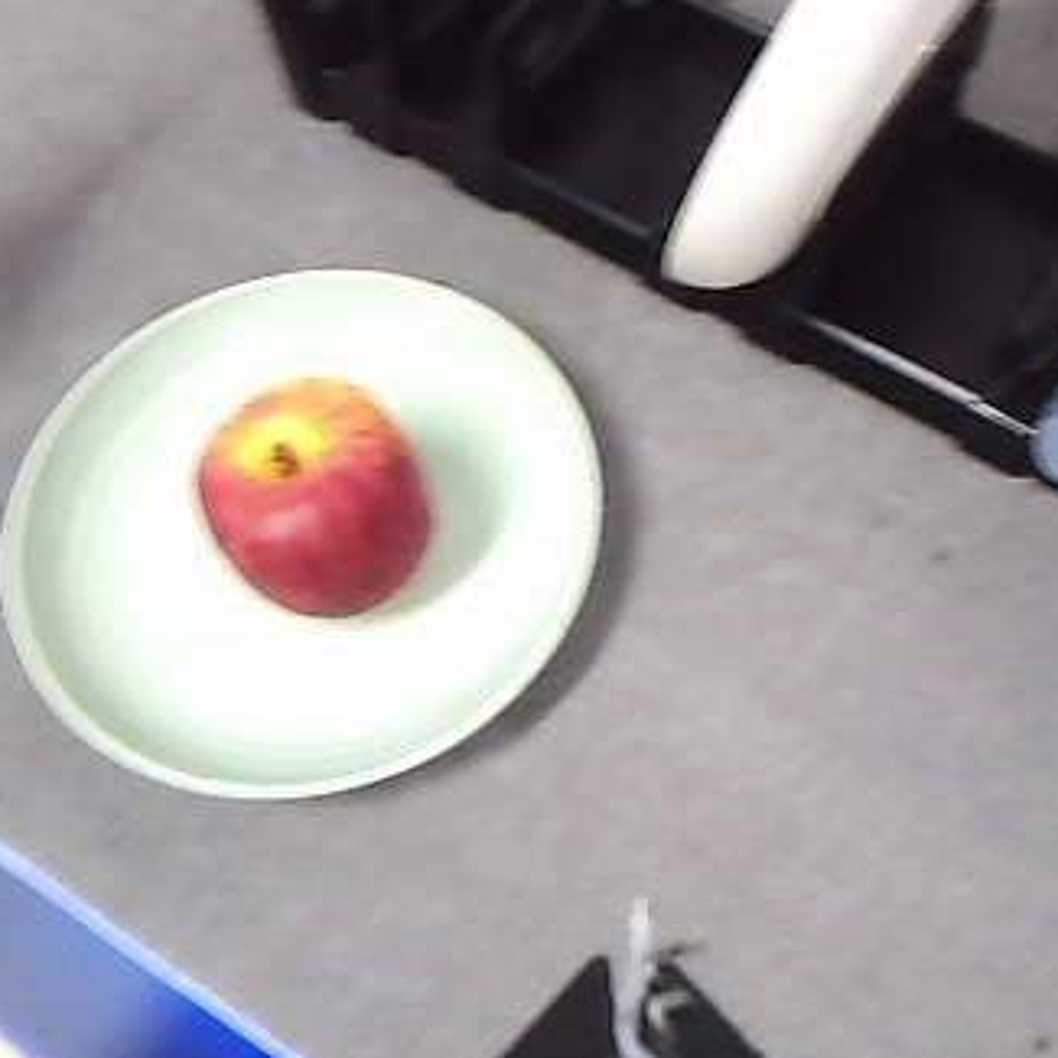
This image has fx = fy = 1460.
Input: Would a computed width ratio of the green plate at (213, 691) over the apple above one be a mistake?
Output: no
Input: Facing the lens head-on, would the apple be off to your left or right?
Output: right
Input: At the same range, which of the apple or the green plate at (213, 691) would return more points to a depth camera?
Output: the green plate
